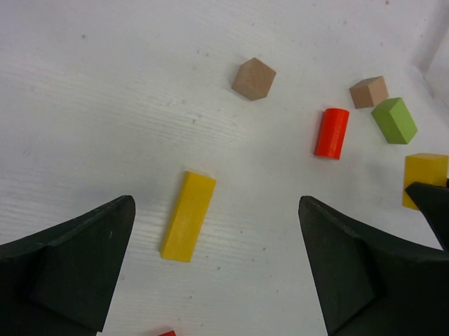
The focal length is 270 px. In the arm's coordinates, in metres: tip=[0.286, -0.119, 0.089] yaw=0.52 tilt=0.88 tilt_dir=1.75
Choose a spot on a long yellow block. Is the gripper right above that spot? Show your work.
Long yellow block: at (188, 215)
Going straight down, the gripper lands at: (179, 197)
Gap right in the picture ≈ 0.007 m
Gap up in the picture ≈ -0.016 m
Picture right, in the arm's axes = (cos(yaw), sin(yaw)) = (cos(0.52), sin(0.52)) = (0.868, 0.497)
Picture up, in the arm's axes = (-sin(yaw), cos(yaw)) = (-0.497, 0.868)
Move = gap right × picture right + gap up × picture up = 0.007 × (0.868, 0.497) + (-0.016) × (-0.497, 0.868) = (0.014, -0.010) m
Target = tip + move = (0.286, -0.119) + (0.014, -0.010) = (0.300, -0.129) m
Distance to move = √(0.014² + (-0.010)²) = 0.017 m
Lined up (within 0.02 m)? 0.017 < 0.02, so yes
